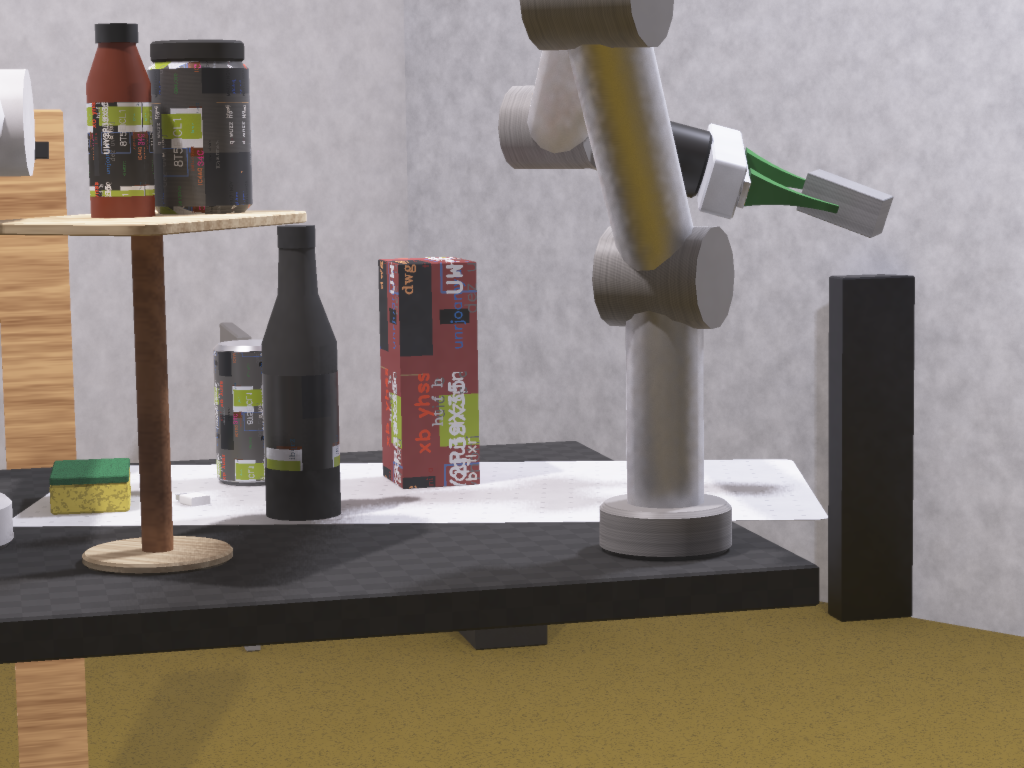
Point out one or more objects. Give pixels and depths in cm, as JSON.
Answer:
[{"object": "bottle", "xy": [300, 390], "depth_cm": 167.8}, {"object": "block", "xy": [851, 202], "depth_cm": 184.2}]

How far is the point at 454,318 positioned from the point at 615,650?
309.2 cm

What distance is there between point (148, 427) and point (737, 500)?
0.50 meters

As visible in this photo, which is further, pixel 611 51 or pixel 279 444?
pixel 279 444

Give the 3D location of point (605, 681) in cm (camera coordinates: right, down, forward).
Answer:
(19.9, 63.4, 456.7)

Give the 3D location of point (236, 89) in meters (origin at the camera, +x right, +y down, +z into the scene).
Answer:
(-0.197, -0.211, 1.535)

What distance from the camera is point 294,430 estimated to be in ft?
5.52

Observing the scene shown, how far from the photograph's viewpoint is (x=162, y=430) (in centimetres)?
152.5

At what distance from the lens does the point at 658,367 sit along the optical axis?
4.975 feet

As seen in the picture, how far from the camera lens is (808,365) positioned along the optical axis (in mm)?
5257

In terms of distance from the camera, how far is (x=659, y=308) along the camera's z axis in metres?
1.51

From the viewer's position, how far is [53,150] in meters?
3.12

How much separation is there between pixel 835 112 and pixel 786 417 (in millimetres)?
763

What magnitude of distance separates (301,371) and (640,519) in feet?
1.05

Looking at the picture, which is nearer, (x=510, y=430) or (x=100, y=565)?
(x=100, y=565)

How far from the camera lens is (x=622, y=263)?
1.51 metres

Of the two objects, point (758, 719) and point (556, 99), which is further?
point (758, 719)

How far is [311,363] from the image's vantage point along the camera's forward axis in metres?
1.68
